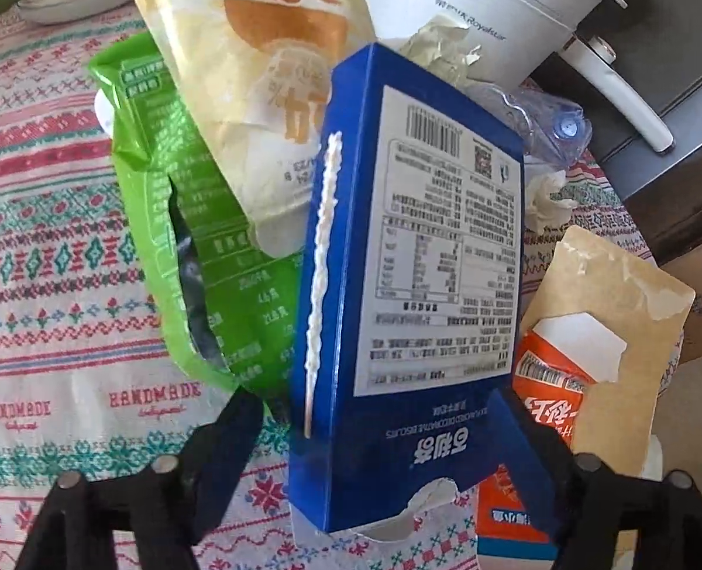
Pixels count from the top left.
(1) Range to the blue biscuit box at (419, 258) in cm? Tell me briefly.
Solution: The blue biscuit box at (419, 258) sits about 10.7 cm away.
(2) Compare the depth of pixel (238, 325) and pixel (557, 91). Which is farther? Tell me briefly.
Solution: It would be pixel (557, 91).
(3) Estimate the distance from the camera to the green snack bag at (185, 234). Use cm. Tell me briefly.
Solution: I'd say 9.8 cm.
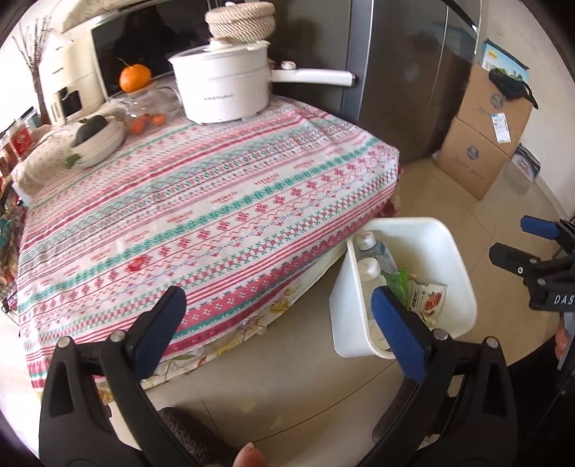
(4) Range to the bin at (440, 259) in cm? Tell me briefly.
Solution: The bin at (440, 259) sits about 34.5 cm away.
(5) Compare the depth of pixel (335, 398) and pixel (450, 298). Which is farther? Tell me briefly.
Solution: It would be pixel (335, 398).
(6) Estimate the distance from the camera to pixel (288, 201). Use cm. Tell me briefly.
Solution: I'd say 30.7 cm.
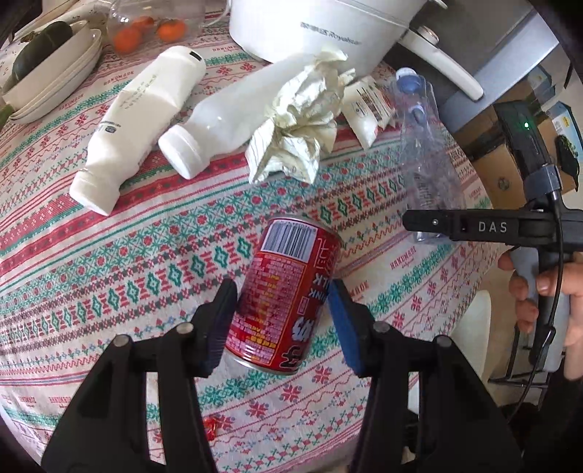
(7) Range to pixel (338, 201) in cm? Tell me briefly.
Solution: Pixel (338, 201) sits about 18.7 cm away.
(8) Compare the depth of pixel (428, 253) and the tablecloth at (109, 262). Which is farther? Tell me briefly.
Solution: It would be pixel (428, 253).
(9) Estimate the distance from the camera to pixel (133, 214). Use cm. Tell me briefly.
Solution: I'd say 14.1 cm.
